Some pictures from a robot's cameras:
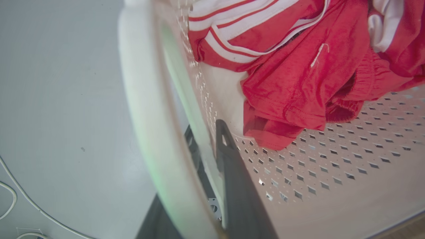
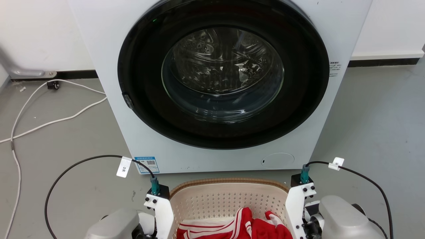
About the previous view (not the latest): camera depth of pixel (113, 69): 0.402 m.
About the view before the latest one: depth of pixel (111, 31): 0.375 m.
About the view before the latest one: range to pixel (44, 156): 0.439 m.
